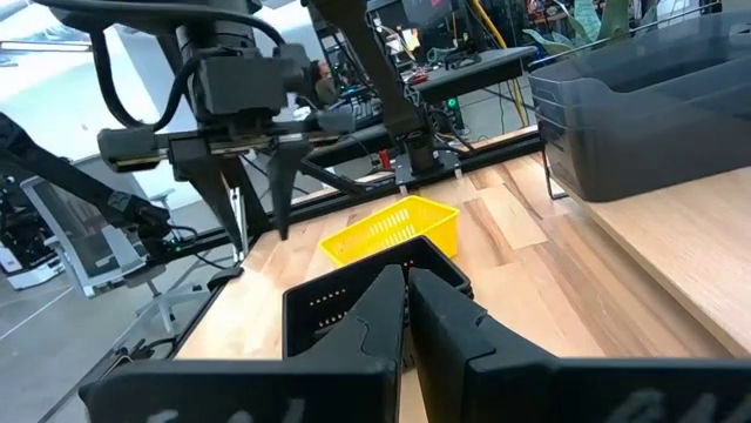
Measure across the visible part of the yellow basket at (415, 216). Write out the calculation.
True span ≈ 16.5 cm
Edges: (332, 235), (455, 224)
Span in the image = √((455 − 332)² + (235 − 224)²) = 123 px
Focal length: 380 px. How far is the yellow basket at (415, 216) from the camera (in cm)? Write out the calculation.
Depth = focal length × true span / span in the image = 380 × 16.5 / 123 = 51.0 cm
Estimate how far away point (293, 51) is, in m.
0.262
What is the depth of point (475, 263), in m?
0.443
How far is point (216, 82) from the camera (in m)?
0.239
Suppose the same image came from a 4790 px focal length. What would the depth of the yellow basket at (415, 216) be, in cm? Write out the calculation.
Depth = focal length × true span / span in the image = 4790 × 16.5 / 123 = 642.6 cm
